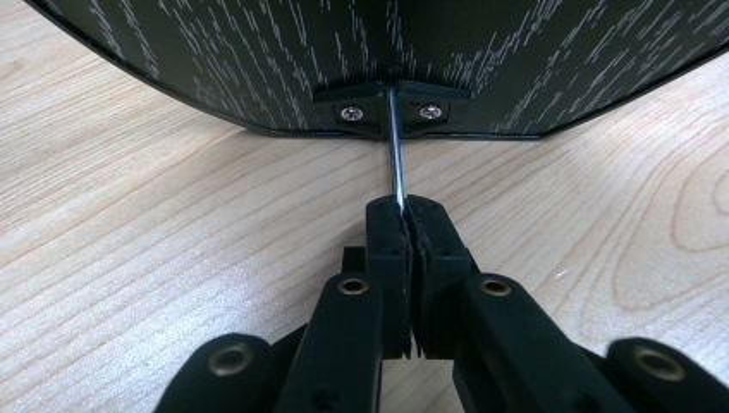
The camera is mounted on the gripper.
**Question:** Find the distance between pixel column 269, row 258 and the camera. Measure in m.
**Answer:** 0.11

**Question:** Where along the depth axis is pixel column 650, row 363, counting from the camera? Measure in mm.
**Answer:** 54

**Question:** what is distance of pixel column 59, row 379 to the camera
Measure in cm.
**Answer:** 10

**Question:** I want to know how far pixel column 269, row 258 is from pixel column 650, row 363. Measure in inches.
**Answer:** 4

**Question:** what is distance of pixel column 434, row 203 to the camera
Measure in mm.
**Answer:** 93

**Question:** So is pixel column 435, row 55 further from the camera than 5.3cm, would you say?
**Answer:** yep

